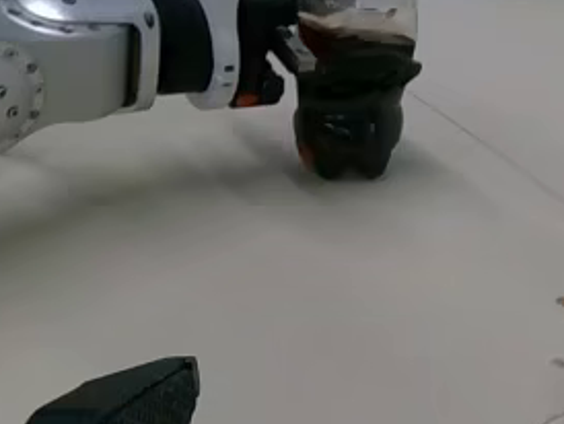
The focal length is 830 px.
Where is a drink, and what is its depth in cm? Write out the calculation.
Location: (355, 42)
Edges: (298, 33), (416, 28)
Size in pixels = √((416 − 298)² + (33 − 28)²) = 118 px
Physical size ≈ 6.2 cm
Distance from the camera = focal length × physical size ÷ size in pixels = 830 × 6.2 ÷ 118 = 43.6 cm
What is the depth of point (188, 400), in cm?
10.1
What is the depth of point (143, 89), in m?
0.383
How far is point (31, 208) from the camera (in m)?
0.410
